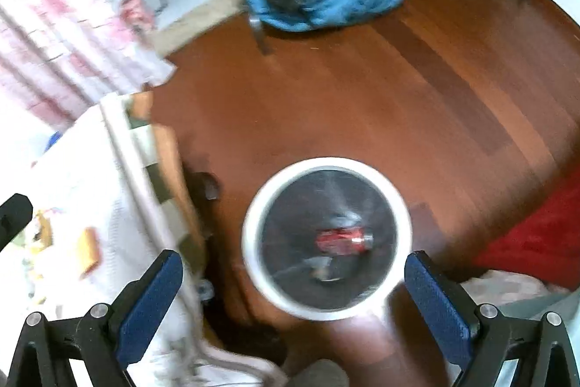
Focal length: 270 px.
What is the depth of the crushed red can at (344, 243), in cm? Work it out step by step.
Real span ≈ 5.8 cm
Opposite edges: (343, 227), (345, 255)
Span in the image = sqrt((345 - 343)^2 + (255 - 227)^2) = 28 px
Depth = focal length * real span / span in the image = 270 * 5.8 / 28 = 55.9 cm
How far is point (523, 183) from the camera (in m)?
0.552
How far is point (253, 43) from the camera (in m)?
0.953
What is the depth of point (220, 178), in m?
0.777
